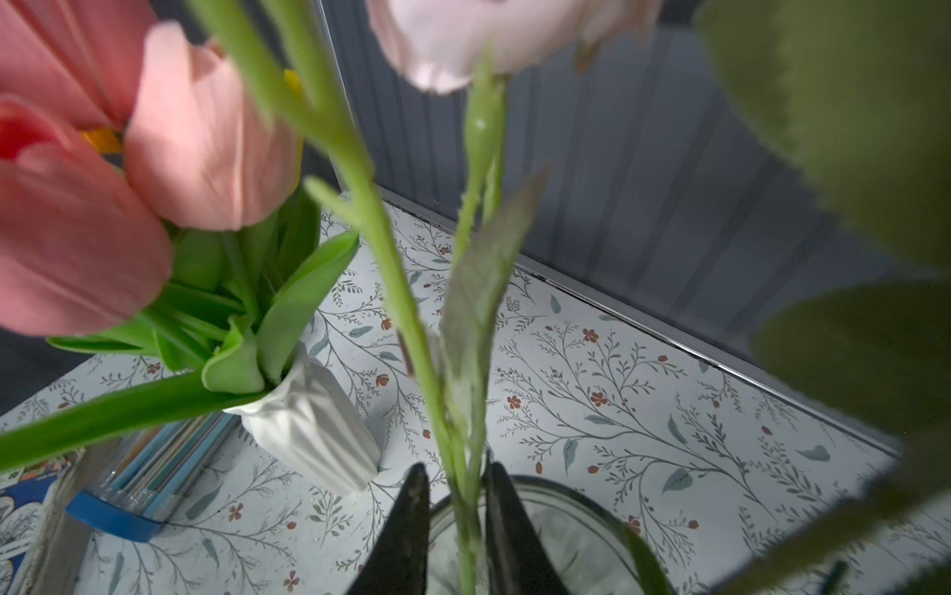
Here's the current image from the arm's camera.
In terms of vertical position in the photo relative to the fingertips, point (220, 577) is further down.
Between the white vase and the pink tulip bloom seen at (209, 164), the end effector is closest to the pink tulip bloom.
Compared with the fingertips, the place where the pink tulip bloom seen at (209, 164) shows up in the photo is higher.
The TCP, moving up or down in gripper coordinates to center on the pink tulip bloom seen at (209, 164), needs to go 3.1 inches up.
